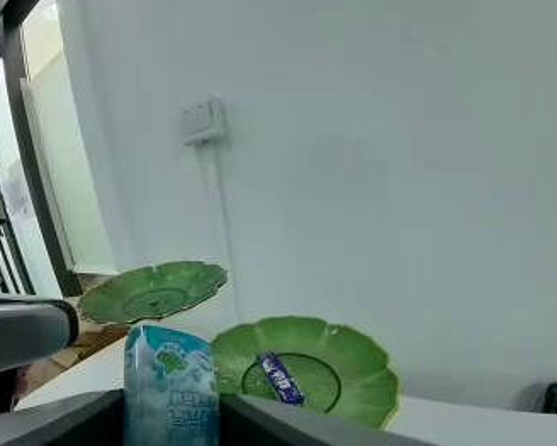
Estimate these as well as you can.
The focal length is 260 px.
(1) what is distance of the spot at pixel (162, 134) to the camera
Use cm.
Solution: 55.4 cm
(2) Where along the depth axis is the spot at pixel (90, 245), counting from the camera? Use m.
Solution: 1.147 m
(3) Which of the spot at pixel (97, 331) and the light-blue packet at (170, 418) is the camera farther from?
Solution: the spot at pixel (97, 331)
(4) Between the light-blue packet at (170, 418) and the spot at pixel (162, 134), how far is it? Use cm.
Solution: 60.3 cm
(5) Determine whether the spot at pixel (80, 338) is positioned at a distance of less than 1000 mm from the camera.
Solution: yes
